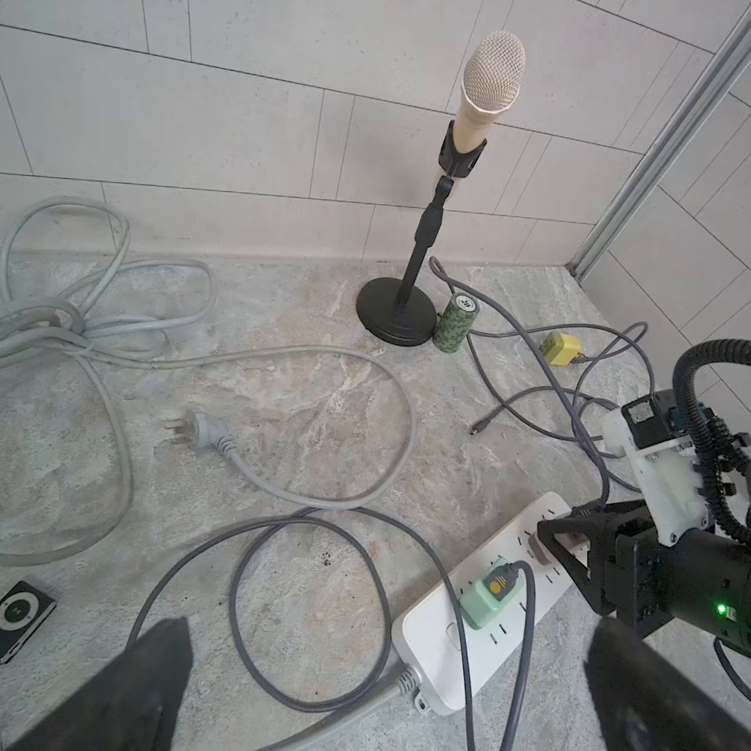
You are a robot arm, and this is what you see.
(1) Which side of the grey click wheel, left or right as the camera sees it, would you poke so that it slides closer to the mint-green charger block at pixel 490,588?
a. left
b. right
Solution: a
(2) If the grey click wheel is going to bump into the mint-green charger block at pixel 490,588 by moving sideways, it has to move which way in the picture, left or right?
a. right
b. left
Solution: a
